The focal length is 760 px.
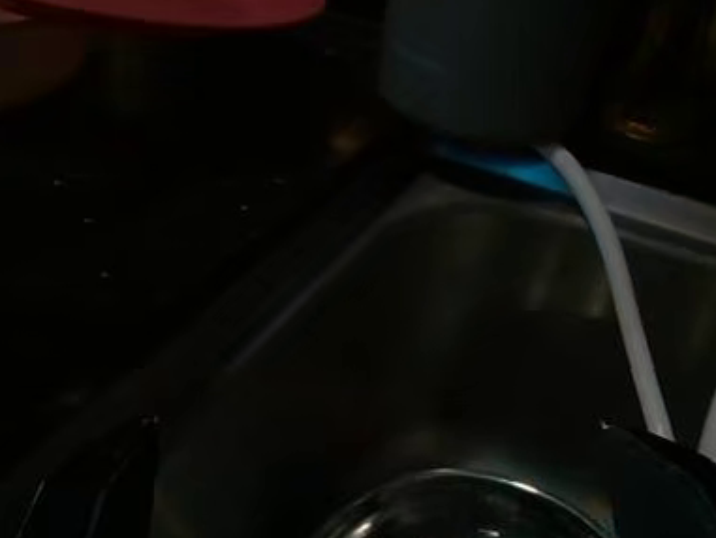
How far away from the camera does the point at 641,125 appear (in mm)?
433

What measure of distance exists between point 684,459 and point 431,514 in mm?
331

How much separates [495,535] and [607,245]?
164mm

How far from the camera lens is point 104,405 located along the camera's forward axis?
0.22 metres

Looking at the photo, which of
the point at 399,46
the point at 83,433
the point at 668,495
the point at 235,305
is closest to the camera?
the point at 668,495

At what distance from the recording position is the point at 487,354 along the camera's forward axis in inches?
17.55

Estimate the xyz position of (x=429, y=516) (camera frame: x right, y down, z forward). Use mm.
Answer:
(38, 133, 401)

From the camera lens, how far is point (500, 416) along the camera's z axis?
1.531ft

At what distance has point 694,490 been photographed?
0.274 feet

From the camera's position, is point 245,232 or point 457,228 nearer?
point 245,232

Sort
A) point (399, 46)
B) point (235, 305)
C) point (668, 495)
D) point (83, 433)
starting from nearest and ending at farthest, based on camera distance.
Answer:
point (668, 495)
point (83, 433)
point (235, 305)
point (399, 46)

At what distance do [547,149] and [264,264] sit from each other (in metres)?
0.19

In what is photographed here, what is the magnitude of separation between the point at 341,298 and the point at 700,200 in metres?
0.20

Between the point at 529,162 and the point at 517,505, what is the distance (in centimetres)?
18.5

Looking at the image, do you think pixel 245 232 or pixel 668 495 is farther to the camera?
pixel 245 232

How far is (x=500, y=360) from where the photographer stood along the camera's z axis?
1.465 ft

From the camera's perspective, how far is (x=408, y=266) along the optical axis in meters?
0.41

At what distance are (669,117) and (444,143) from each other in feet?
0.40

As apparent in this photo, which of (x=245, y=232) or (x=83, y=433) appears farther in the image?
(x=245, y=232)

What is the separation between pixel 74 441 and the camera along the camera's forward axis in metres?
0.21

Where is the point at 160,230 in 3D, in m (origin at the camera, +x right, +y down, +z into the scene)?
(-0.076, -0.015, 0.291)

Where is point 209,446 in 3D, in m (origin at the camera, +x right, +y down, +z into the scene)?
(-0.056, 0.067, 0.280)

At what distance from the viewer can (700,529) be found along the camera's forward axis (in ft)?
0.26
